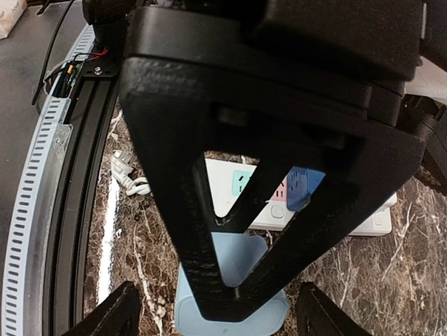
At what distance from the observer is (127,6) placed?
0.328 m

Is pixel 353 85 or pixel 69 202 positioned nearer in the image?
pixel 353 85

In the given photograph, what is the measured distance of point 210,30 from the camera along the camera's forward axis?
3.4 centimetres

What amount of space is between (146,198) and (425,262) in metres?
0.494

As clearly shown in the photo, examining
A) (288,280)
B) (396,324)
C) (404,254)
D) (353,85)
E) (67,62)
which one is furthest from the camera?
(67,62)

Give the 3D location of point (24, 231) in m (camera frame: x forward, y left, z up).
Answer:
(0.260, 0.266, -0.086)

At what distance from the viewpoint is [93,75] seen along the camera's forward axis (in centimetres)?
37.2

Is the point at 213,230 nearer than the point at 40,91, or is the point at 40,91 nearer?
the point at 213,230

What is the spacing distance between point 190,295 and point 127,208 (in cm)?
25.2

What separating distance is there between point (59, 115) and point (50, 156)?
7.2 cm

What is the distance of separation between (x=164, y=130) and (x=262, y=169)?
0.235ft

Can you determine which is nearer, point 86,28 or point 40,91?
point 40,91

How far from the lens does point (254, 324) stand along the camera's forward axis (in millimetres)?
85

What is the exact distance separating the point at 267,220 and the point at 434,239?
14.75 inches

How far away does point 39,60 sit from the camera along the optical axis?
378mm

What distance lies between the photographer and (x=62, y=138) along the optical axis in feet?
1.053

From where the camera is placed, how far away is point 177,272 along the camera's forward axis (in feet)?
0.934

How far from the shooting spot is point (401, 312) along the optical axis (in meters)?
0.299

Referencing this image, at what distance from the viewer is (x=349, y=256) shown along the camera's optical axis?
32.8 cm

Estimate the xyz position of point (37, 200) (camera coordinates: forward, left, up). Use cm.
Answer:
(28.1, 25.4, -4.4)

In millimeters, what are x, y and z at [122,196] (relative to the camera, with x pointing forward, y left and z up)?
(311, 132, -37)

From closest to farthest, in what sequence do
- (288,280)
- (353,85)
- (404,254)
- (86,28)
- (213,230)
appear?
1. (353,85)
2. (288,280)
3. (213,230)
4. (404,254)
5. (86,28)
